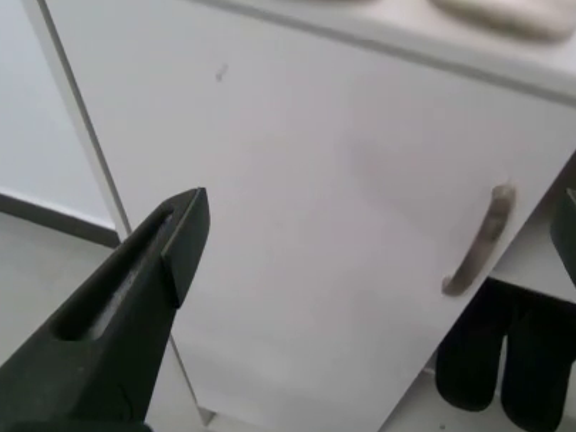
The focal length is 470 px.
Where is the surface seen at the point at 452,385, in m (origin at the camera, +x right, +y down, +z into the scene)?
(0.204, 0.211, 0.551)

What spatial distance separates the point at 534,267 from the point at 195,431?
708 millimetres

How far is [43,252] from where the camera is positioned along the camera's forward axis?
1.112 metres

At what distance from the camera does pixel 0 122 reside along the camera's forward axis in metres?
0.802

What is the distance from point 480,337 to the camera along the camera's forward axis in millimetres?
582

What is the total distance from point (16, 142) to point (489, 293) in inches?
30.87

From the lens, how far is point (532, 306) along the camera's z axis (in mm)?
588

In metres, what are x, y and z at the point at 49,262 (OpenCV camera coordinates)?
(-0.520, 0.103, 1.102)

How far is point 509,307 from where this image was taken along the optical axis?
0.595 meters

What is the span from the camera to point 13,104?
76.1 cm

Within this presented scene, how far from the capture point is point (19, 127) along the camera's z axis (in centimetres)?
79.6

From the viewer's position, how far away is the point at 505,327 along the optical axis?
58.2cm

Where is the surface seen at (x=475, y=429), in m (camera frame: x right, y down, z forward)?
(0.310, 0.356, 0.730)

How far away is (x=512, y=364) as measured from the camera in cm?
55.8
